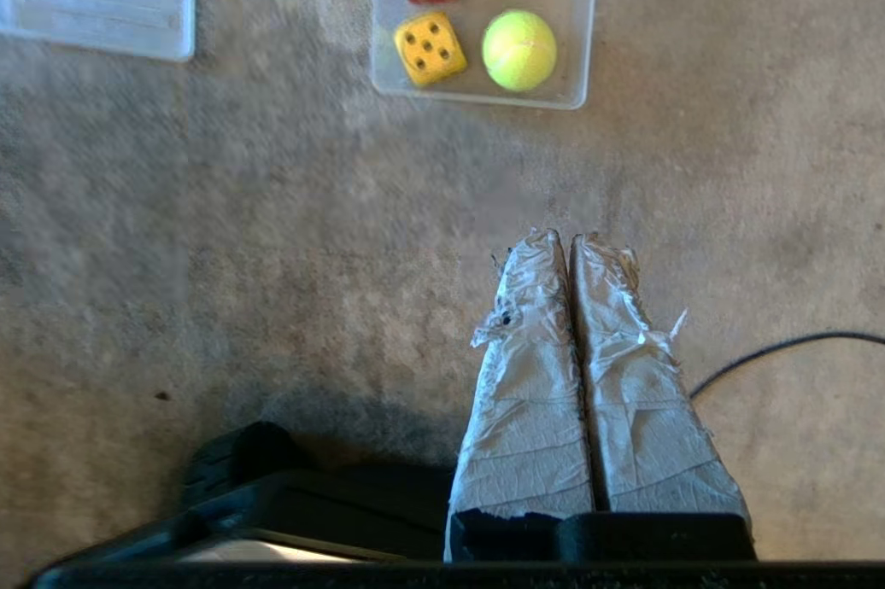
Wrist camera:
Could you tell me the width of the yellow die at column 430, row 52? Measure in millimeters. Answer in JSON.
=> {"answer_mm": 52}
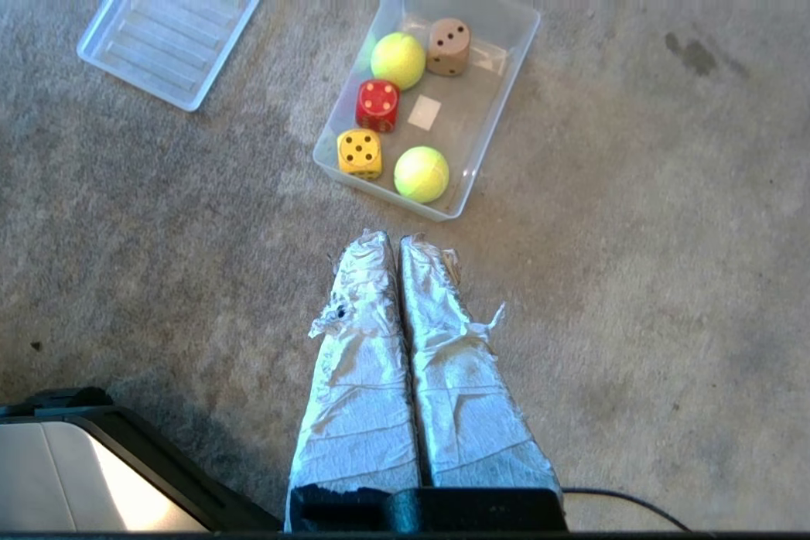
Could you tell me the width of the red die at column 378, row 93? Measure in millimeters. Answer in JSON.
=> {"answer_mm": 49}
